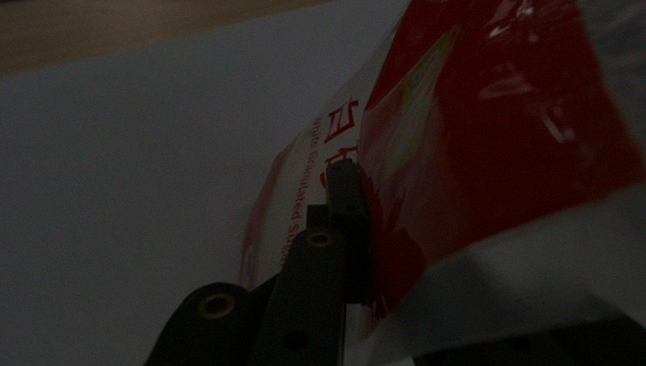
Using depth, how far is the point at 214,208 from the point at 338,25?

About 8.7 in

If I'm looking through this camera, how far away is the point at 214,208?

About 8.4 in

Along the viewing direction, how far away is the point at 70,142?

About 7.9 in

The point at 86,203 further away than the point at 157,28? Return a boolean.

False

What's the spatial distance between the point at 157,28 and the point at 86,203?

About 6.2 in

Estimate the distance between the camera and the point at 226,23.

About 11.5 in

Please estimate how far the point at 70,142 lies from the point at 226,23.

About 6.4 in

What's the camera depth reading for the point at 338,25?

About 12.7 in

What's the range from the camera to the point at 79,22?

About 9.6 in

